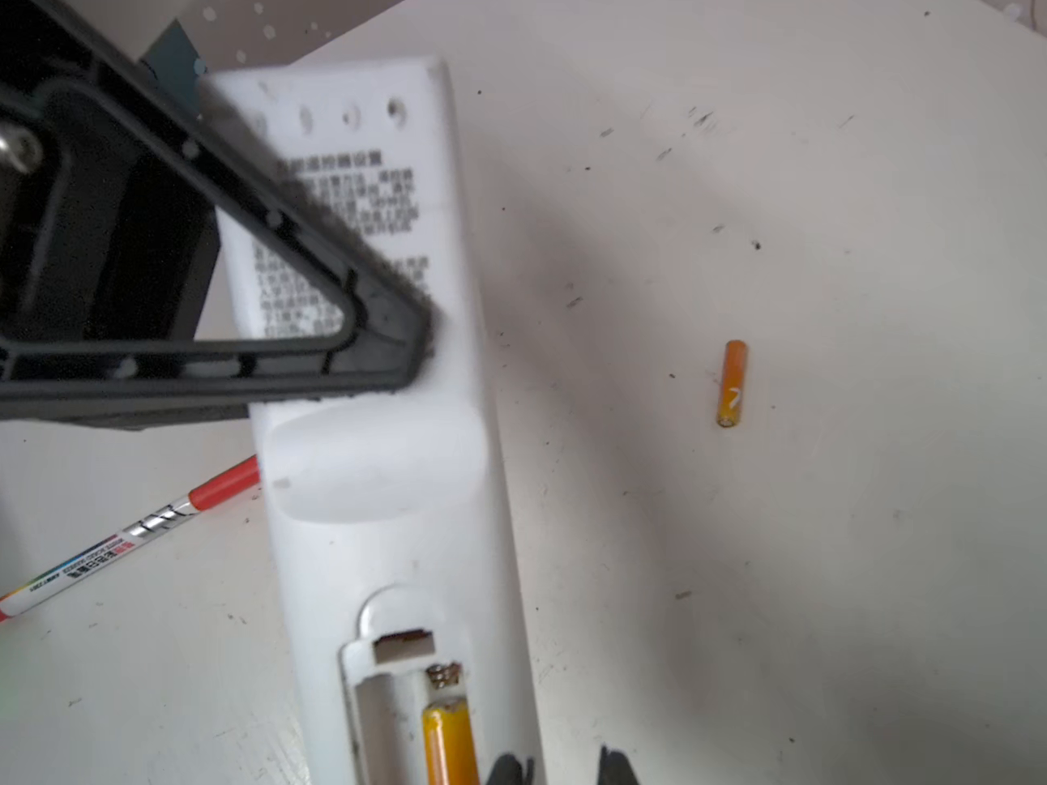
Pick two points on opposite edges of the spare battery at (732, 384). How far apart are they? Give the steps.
True size ≈ 4.6 cm
Edges: (727, 427), (738, 340)
Size in the image = √((738 - 727)² + (427 - 340)²) = 88 px
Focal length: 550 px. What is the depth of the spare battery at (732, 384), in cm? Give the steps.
Distance = focal length × true size / size in the image = 550 × 4.6 / 88 = 28.8 cm
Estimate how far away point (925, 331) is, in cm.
28.6
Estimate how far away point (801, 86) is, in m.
0.354
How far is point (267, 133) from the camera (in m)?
0.103
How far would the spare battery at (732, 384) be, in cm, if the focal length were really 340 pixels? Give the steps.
Distance = focal length × true size / size in the image = 340 × 4.6 / 88 = 17.8 cm
